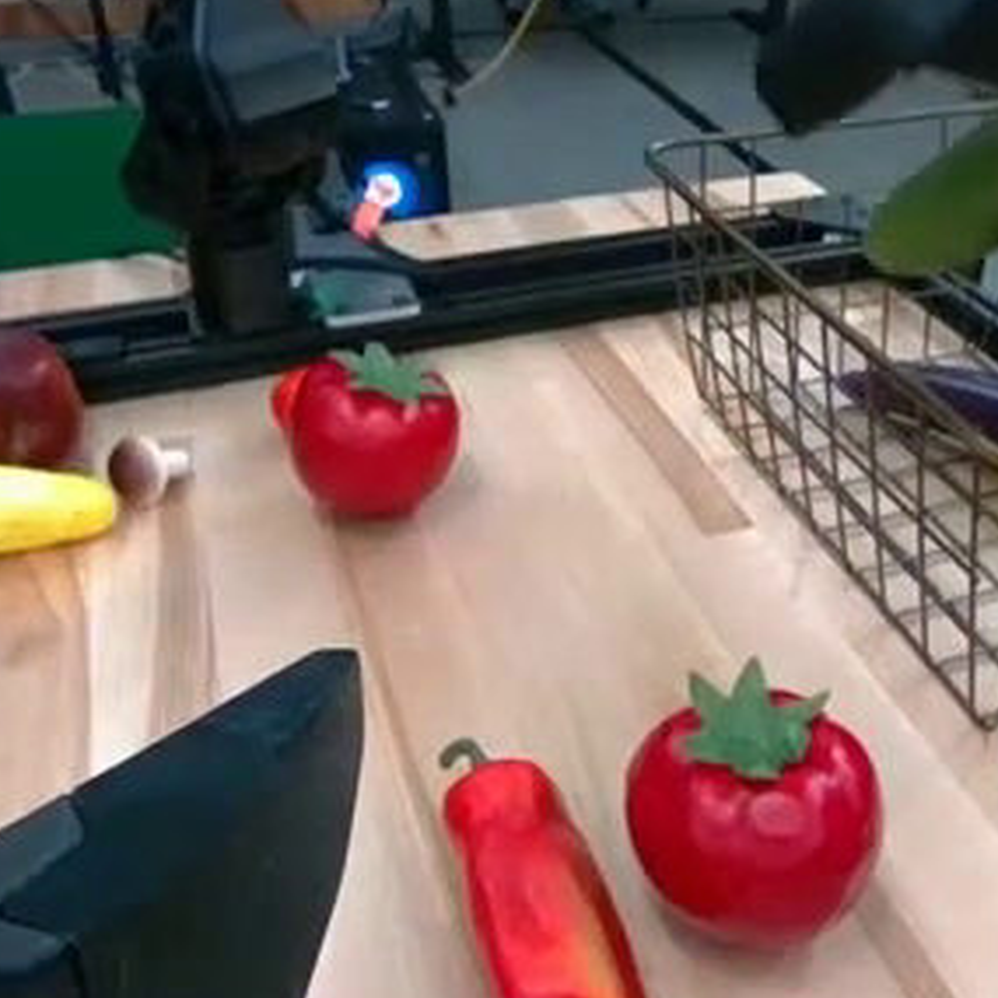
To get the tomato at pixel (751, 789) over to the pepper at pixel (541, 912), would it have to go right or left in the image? Left
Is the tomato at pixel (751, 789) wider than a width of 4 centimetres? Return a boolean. True
